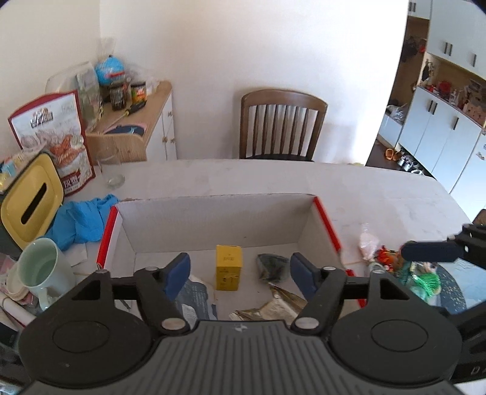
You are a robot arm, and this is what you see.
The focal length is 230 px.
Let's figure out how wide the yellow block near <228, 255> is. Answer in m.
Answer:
0.029 m.
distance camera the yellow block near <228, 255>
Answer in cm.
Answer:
26.7 cm.
